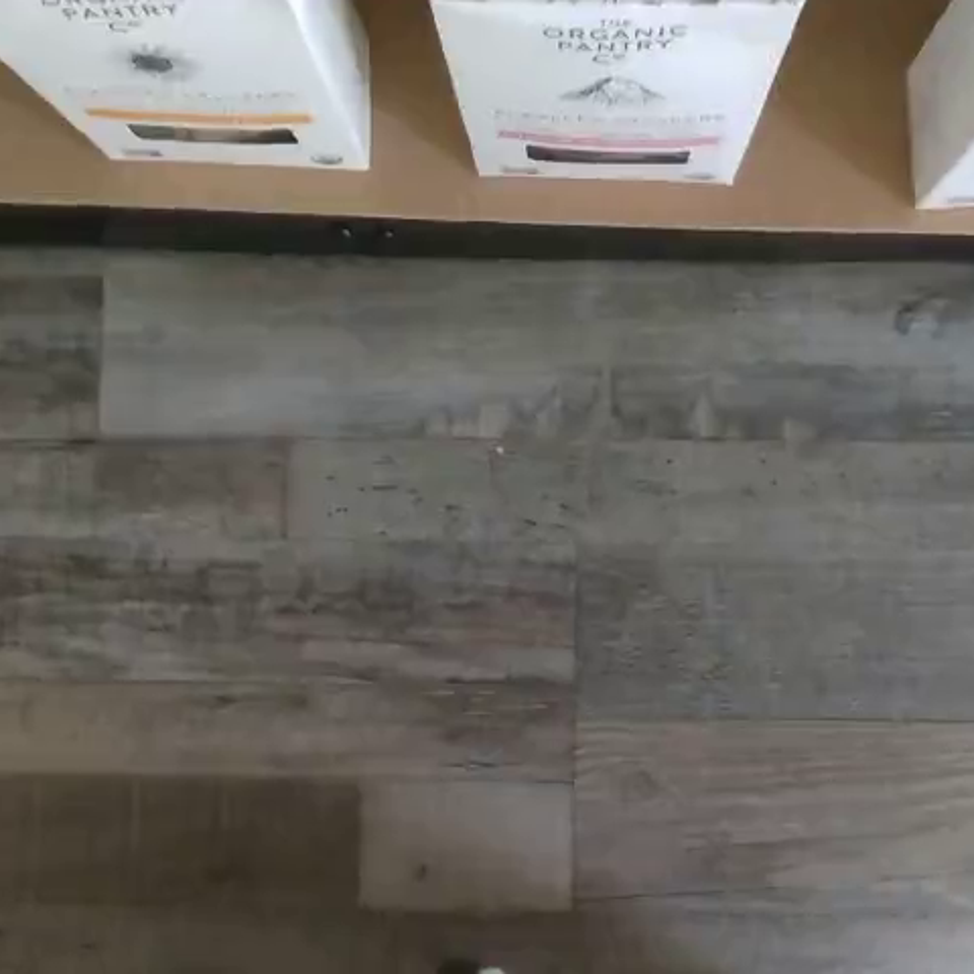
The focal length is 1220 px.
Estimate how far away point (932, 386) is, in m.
0.64
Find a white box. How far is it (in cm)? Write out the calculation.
Location: (589, 90)
Opposite edges: (457, 91), (768, 91)
Apparent span = 768 - 457 = 311 px
True span ≈ 11.7 cm
Depth = focal length · true span / apparent span = 1220 · 11.7 / 311 = 45.9 cm
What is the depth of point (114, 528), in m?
0.63
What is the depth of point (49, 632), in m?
0.63
